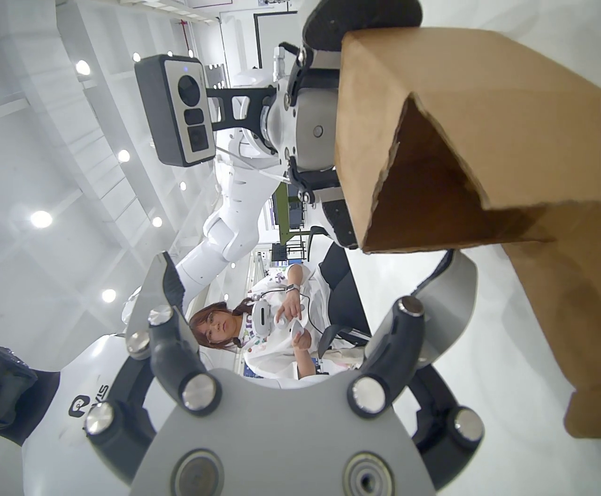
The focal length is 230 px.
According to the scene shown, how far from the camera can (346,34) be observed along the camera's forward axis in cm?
9.8

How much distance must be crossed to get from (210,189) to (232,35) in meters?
3.84

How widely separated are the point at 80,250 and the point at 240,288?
126.83 inches

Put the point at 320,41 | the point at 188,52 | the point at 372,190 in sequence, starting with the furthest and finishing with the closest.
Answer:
the point at 188,52
the point at 320,41
the point at 372,190

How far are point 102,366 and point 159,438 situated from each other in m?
0.47

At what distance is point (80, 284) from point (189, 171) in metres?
3.51

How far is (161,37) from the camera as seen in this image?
15.428 ft

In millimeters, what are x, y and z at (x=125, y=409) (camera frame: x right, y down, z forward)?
(-53, 53, 61)

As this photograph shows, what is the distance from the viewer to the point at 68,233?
3.51 metres

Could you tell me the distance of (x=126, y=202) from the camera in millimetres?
4370

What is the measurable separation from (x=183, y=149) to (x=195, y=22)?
7.38 metres

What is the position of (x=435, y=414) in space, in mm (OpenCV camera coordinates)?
(45, 60, 69)

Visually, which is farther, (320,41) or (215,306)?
(215,306)

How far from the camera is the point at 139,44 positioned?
13.783 feet

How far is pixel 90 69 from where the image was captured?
11.795 feet

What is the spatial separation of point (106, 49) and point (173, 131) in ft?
19.32

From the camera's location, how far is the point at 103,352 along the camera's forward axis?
0.39 meters

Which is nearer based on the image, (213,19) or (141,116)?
(141,116)

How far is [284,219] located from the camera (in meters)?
1.05

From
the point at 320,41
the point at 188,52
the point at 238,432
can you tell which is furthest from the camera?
the point at 188,52

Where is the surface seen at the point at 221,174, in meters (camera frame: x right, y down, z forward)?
(-0.125, -0.092, 0.353)

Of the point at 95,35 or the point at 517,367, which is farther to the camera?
the point at 95,35

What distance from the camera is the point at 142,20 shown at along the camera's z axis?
4180 millimetres
